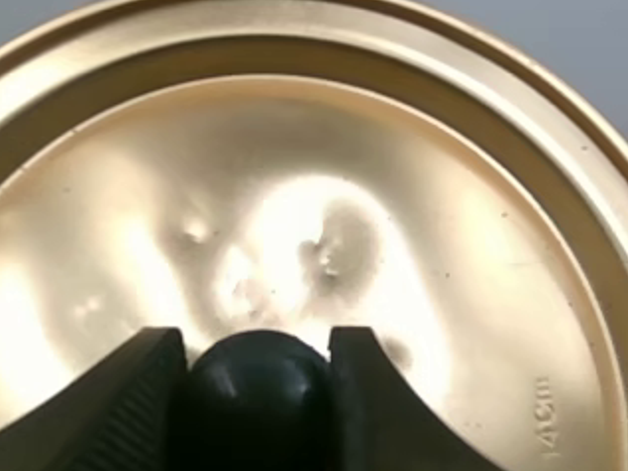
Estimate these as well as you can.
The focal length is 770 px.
Operator: Is pixel 482,347 less than 0.06m out from the lens?
Robot: No.
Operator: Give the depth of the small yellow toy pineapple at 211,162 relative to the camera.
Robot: Not in this picture.
Operator: Can you tell how far pixel 595,268 is from the camera?
Robot: 0.143m.
